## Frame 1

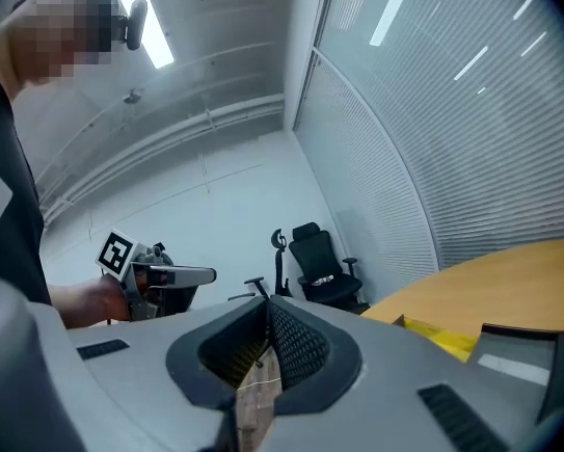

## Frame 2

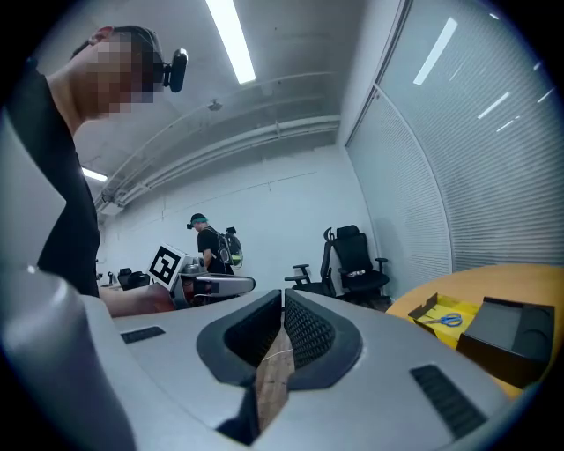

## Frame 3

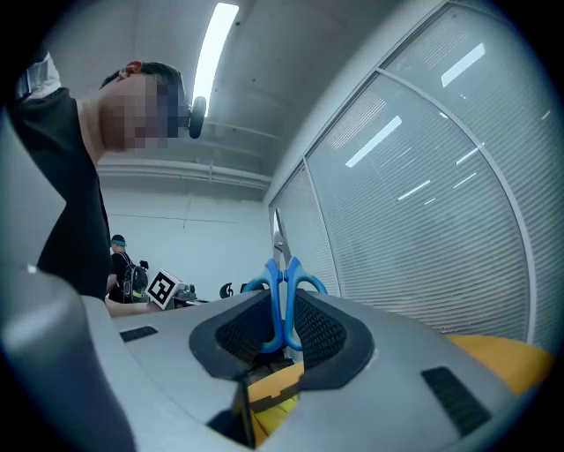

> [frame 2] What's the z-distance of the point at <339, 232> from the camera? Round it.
1.9 metres
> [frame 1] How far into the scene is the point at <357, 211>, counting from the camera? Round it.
1.3 metres
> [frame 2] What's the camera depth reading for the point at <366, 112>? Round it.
1.1 metres
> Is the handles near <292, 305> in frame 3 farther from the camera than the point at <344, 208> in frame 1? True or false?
false
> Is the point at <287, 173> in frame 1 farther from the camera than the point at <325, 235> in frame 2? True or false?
true
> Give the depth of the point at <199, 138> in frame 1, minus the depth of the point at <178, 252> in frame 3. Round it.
0.4 metres
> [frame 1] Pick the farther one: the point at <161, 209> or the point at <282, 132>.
the point at <282, 132>
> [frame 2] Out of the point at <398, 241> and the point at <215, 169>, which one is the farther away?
the point at <215, 169>
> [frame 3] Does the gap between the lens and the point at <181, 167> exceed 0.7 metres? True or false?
true
